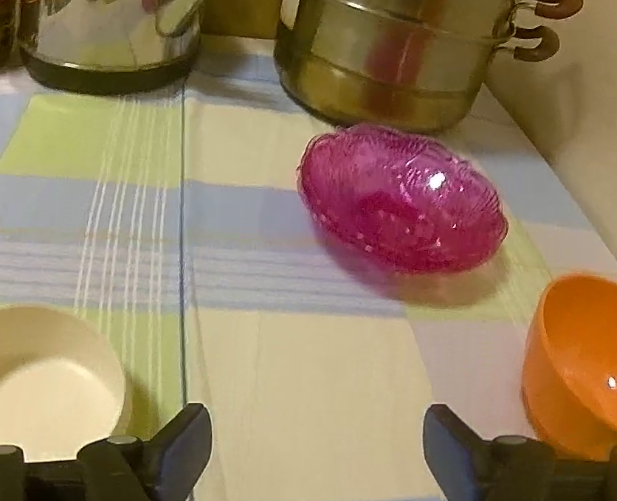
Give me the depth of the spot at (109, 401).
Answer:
30.3 centimetres
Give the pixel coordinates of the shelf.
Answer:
can't see any shelf
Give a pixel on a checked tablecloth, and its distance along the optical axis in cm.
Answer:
(76, 228), 41.3 centimetres
